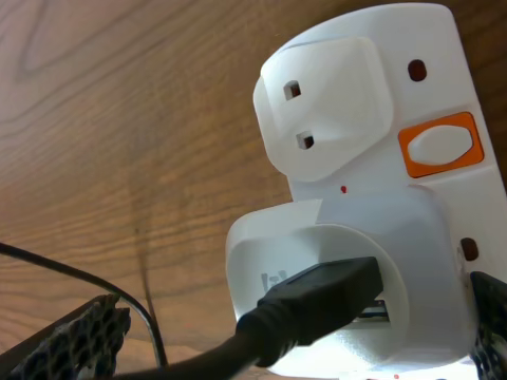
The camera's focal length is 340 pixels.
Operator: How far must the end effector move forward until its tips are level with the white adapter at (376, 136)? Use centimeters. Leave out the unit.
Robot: 3.1
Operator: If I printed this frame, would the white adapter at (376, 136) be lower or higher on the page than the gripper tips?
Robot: Higher
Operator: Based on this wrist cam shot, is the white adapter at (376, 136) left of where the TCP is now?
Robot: No
